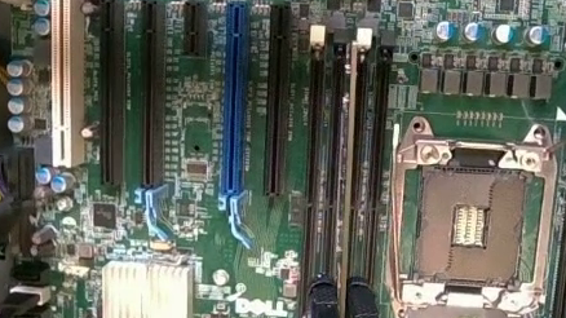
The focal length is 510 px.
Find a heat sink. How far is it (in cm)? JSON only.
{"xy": [147, 300], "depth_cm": 25.4}
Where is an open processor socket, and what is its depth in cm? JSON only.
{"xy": [476, 222], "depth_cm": 24.6}
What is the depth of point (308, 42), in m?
0.24
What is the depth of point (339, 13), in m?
0.24
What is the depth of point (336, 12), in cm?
23.8
